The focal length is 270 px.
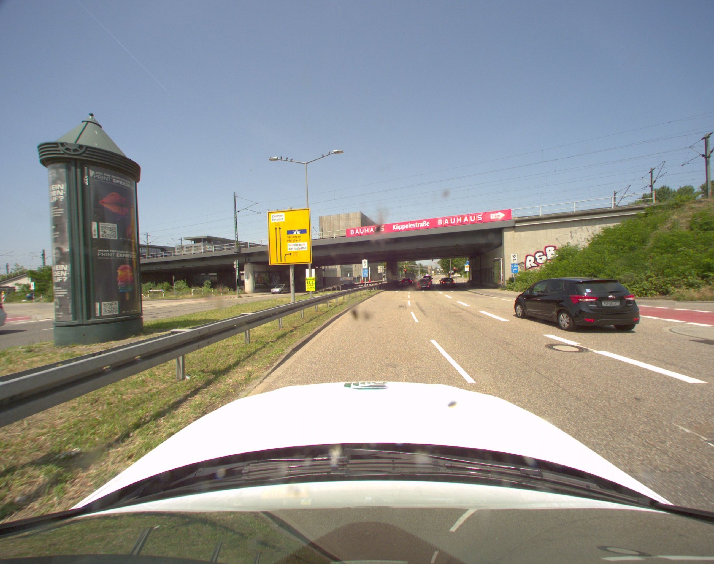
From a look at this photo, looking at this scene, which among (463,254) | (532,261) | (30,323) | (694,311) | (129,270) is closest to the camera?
(129,270)

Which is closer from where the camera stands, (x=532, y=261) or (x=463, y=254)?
(x=532, y=261)

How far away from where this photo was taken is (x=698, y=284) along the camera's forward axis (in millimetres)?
13526

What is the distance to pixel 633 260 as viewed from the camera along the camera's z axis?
16.8m

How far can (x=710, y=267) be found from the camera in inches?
542

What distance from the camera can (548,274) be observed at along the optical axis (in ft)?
69.3

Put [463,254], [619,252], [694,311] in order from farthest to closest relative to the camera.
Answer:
[463,254]
[619,252]
[694,311]

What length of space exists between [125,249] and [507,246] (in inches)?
1108

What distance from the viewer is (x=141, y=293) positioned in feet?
23.2

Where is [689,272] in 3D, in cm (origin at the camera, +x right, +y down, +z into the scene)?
(1744, -43, 1424)

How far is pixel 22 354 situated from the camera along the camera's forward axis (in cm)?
515

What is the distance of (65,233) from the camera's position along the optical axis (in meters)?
5.91

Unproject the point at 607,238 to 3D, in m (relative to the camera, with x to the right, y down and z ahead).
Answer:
(17.93, -2.98, 19.50)

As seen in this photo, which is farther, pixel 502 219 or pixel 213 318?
pixel 502 219

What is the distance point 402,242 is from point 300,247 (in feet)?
64.3

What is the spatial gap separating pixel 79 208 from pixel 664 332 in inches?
592

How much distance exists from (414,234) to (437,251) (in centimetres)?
841

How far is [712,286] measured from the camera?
1317cm

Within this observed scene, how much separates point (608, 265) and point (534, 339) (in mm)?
15707

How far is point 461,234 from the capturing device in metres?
29.6

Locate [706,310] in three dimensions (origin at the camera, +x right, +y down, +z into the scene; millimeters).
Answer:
(13489, 1178, 10470)

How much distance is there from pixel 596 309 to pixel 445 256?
4281 cm

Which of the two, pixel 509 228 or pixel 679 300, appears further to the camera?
pixel 509 228
